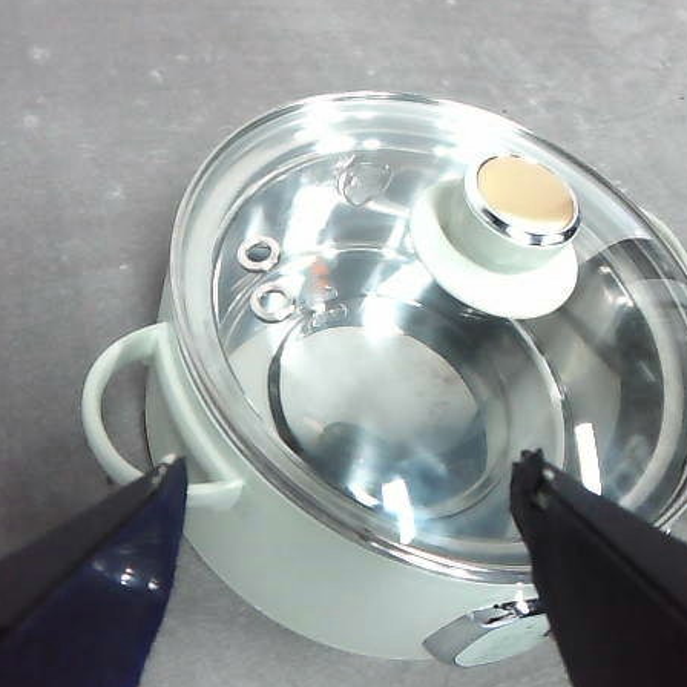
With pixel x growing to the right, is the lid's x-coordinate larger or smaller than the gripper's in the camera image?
Larger
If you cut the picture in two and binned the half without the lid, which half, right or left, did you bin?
Left
